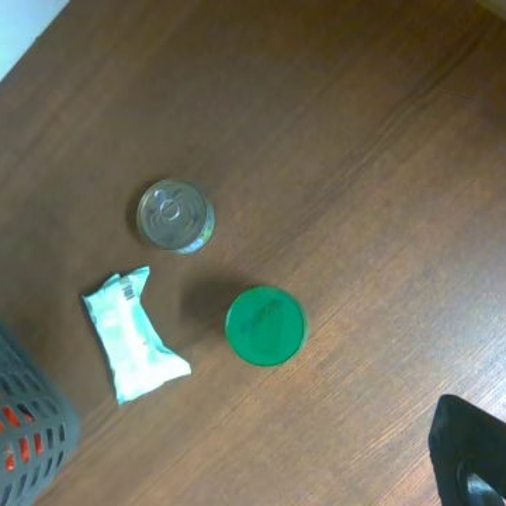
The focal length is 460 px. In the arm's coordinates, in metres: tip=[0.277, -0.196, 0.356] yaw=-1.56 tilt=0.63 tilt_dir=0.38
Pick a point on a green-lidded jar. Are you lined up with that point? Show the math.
Green-lidded jar: at (267, 325)
Going straight down, the gripper lands at: (294, 348)
Error right in the picture ≈ -0.021 m
Error up in the picture ≈ 0.018 m
Picture right, in the arm's axes = (cos(yaw), sin(yaw)) = (cos(-1.56), sin(-1.56)) = (0.011, -1.000)
Picture up, in the arm's axes = (-sin(yaw), cos(yaw)) = (1.000, 0.011)
Move = error right × picture right + error up × picture up = -0.021 × (0.011, -1.000) + 0.018 × (1.000, 0.011) = (0.018, 0.021) m
Goal = tip + move = (0.277, -0.196) + (0.018, 0.021) = (0.295, -0.175) m
Distance to move = √(0.018² + 0.021²) = 0.028 m
Lined up (within 0.02 m)? 0.028 ≥ 0.02, so no
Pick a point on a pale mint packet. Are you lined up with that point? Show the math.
Pale mint packet: at (145, 364)
Going straight down, the gripper lands at: (294, 348)
Error right in the picture ≈ -0.148 m
Error up in the picture ≈ -0.020 m
Picture right, in the arm's axes = (cos(yaw), sin(yaw)) = (cos(-1.56), sin(-1.56)) = (0.011, -1.000)
Picture up, in the arm's axes = (-sin(yaw), cos(yaw)) = (1.000, 0.011)
Move = error right × picture right + error up × picture up = -0.148 × (0.011, -1.000) + (-0.020) × (1.000, 0.011) = (-0.022, 0.148) m
Goal = tip + move = (0.277, -0.196) + (-0.022, 0.148) = (0.255, -0.048) m
Distance to move = √((-0.022)² + 0.148²) = 0.150 m
Lined up (within 0.02 m)? 0.150 ≥ 0.02, so no
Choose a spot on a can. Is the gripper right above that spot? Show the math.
Can: at (176, 217)
Going straight down, the gripper lands at: (294, 348)
Error right in the picture ≈ -0.117 m
Error up in the picture ≈ 0.126 m
Picture right, in the arm's axes = (cos(yaw), sin(yaw)) = (cos(-1.56), sin(-1.56)) = (0.011, -1.000)
Picture up, in the arm's axes = (-sin(yaw), cos(yaw)) = (1.000, 0.011)
Move = error right × picture right + error up × picture up = -0.117 × (0.011, -1.000) + 0.126 × (1.000, 0.011) = (0.125, 0.118) m
Goal = tip + move = (0.277, -0.196) + (0.125, 0.118) = (0.402, -0.078) m
Distance to move = √(0.125² + 0.118²) = 0.172 m
Lined up (within 0.02 m)? 0.172 ≥ 0.02, so no
